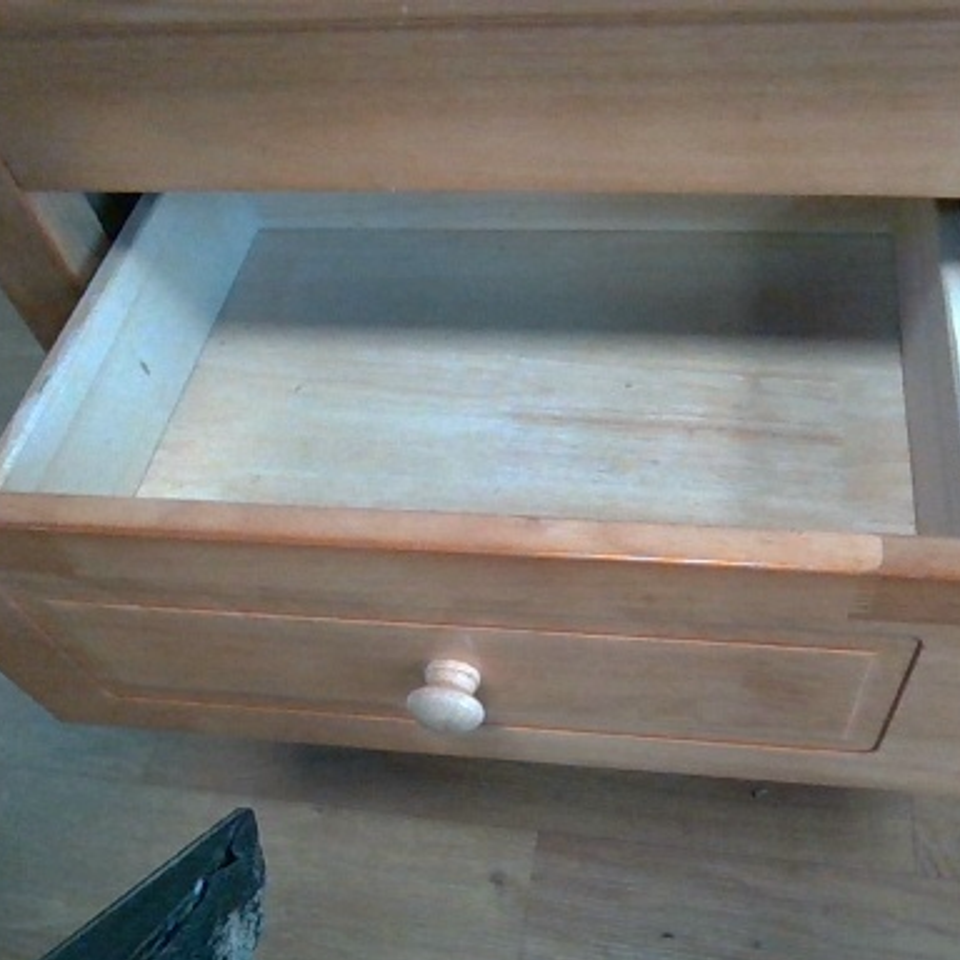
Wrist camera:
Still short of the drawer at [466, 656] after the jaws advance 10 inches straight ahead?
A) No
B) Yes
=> A
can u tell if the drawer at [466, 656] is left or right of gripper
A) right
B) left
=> B
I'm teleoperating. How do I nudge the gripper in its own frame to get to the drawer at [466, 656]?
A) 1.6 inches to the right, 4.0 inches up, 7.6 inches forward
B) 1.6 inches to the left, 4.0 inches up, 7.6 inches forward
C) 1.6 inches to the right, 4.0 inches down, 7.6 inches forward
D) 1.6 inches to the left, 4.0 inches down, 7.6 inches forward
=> D
